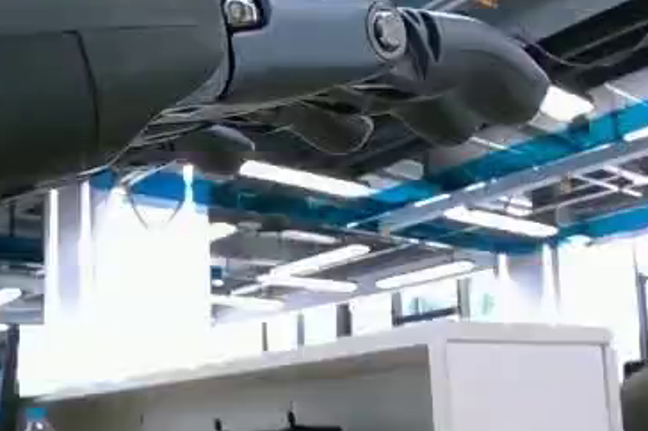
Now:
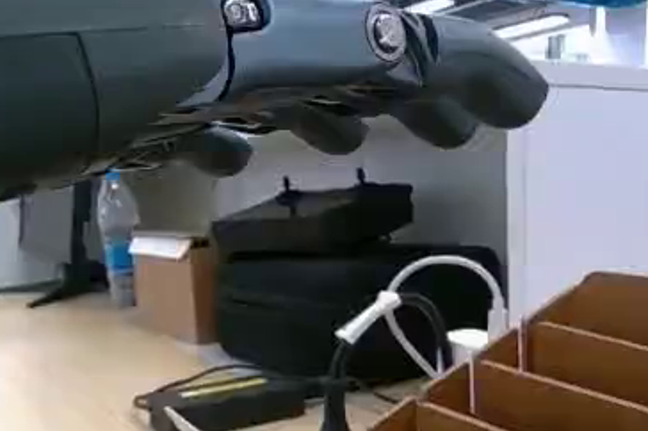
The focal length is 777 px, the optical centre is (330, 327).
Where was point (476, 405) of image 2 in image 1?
out of view
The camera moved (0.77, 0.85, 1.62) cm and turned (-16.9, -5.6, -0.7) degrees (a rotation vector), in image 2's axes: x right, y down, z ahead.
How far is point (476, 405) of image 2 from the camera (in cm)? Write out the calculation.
In image 1: out of view, so can't triangulate
Estimated depth ≈ 27.5 cm
